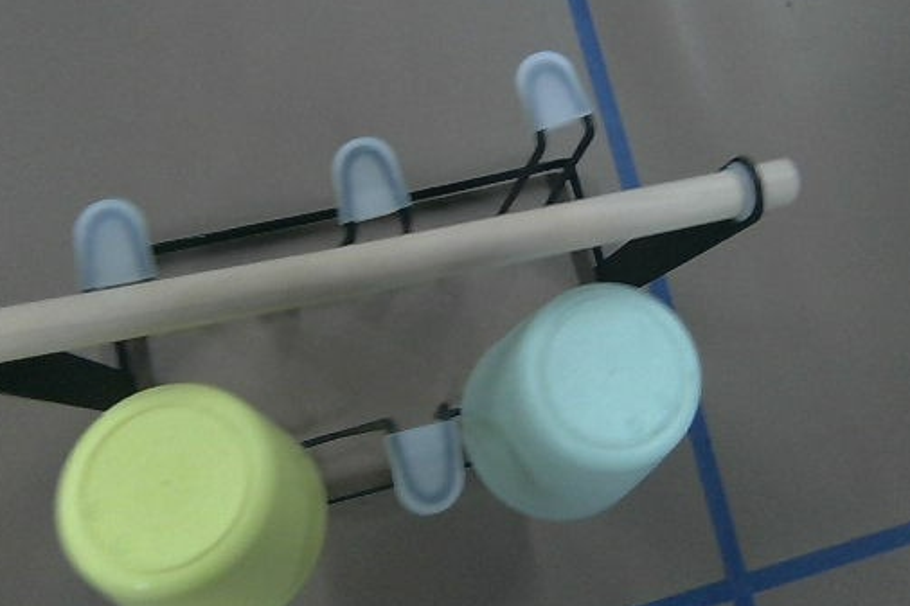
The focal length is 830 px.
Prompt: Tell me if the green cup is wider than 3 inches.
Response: No.

